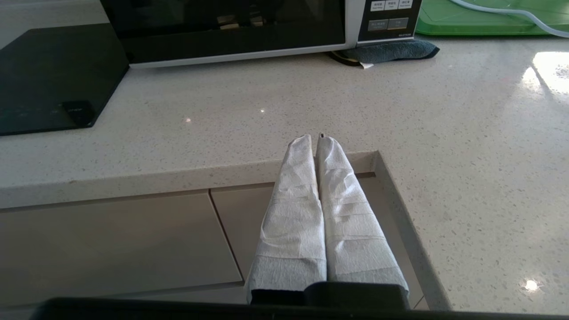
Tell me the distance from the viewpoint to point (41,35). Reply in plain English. The camera sees point (41,35) at a depth of 63.8 cm.
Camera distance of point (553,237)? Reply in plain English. From the lens, point (553,237) is about 25.4 cm away.
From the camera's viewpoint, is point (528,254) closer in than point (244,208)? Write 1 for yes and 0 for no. 1
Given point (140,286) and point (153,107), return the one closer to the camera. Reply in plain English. Between point (140,286) and point (153,107), the lens is nearest to point (153,107).
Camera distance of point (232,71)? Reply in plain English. Point (232,71) lies at roughly 49.9 cm from the camera.
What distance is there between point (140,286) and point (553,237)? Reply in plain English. Measured in 3D, the distance from point (140,286) to point (553,237) is 63.9 cm.
